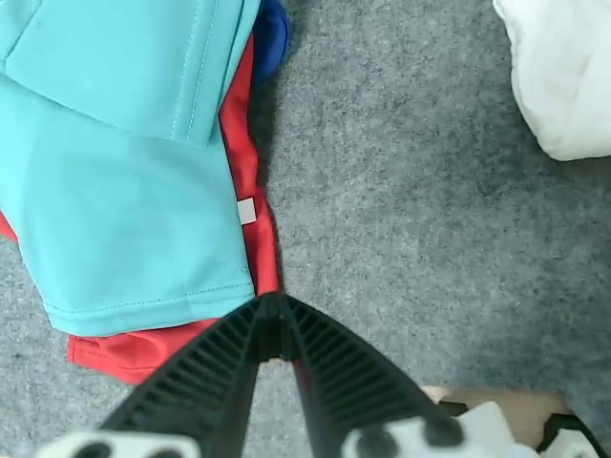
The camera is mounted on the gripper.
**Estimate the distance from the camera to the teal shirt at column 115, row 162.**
8.0 inches

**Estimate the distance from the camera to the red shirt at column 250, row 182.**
9.2 inches

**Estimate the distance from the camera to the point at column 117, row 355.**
10.4 inches

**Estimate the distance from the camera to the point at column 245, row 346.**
4.1 inches

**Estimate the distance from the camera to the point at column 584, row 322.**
8.4 inches

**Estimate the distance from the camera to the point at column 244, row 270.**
9.3 inches

